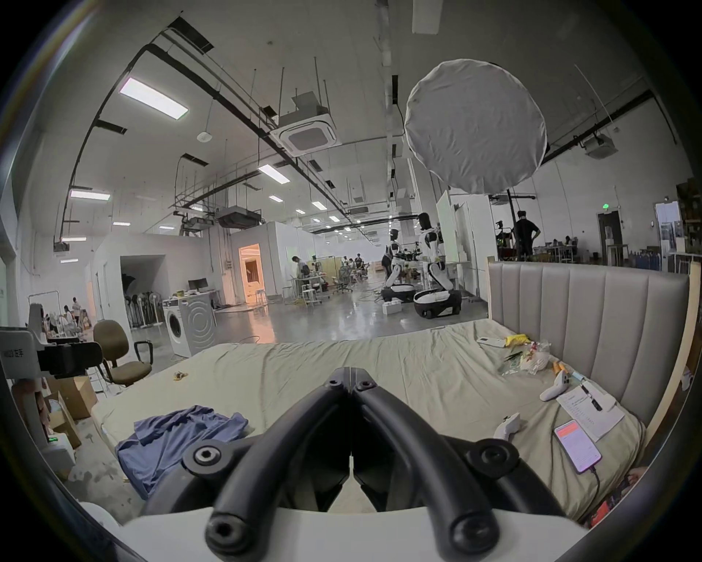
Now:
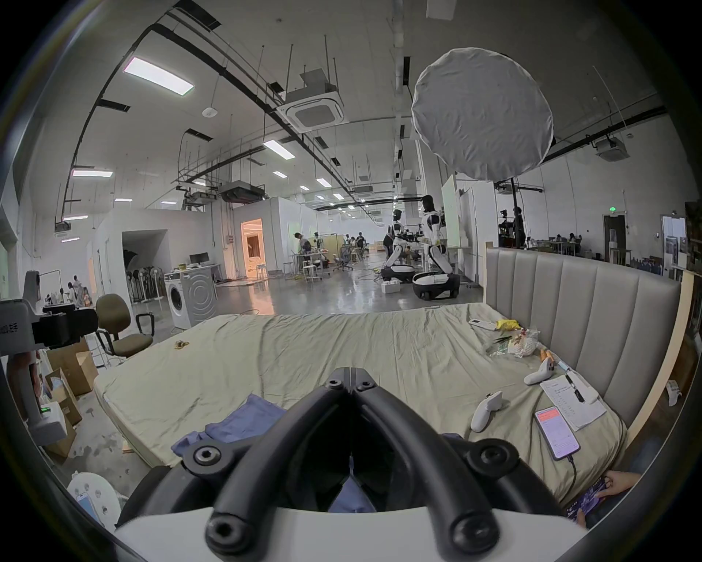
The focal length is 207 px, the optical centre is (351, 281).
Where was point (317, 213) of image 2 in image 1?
[314, 236]
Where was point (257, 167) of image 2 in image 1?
[253, 192]
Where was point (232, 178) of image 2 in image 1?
[228, 203]
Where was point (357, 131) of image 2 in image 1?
[350, 153]
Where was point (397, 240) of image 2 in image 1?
[396, 260]
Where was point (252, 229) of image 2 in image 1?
[250, 254]
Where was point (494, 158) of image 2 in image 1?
[490, 170]
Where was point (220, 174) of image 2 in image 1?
[216, 199]
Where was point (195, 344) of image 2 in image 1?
[195, 375]
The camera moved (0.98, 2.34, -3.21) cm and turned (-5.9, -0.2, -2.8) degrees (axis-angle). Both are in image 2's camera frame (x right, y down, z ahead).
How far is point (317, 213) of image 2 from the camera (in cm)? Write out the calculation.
Match in image 1: (314, 236)
Lens distortion: small
Corrected for the turn = (314, 236) rotated by (5.9, 0.2, 2.8) degrees = (317, 211)
Parallax in y = 211 − 213 = -2 px, too small to triangulate
Depth by eye ≈ 796.6 cm
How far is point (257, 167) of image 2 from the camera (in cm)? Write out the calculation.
Match in image 1: (253, 192)
Lens distortion: too large to triangulate
Depth by eye ≈ 688.9 cm
